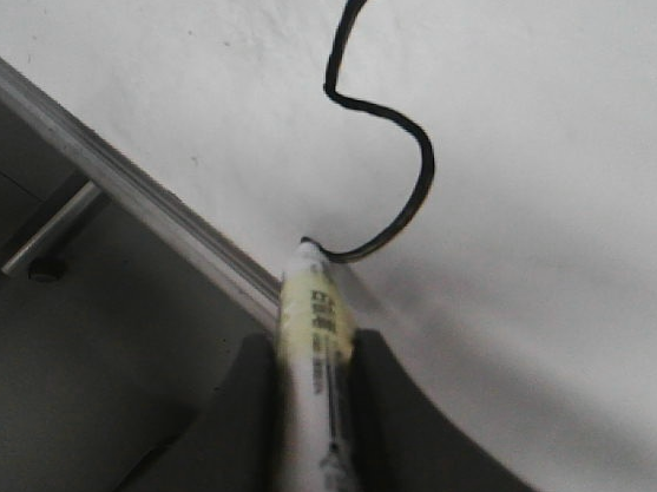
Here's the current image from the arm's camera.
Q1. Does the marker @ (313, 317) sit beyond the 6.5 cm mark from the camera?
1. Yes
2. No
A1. 1

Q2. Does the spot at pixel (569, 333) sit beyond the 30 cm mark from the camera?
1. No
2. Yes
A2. 1

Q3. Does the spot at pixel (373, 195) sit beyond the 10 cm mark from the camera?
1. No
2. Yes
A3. 2

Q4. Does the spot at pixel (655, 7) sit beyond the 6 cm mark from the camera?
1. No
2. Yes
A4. 2

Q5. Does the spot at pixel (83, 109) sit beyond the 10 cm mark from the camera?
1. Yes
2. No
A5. 1

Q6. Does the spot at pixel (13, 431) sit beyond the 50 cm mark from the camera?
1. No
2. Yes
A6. 2

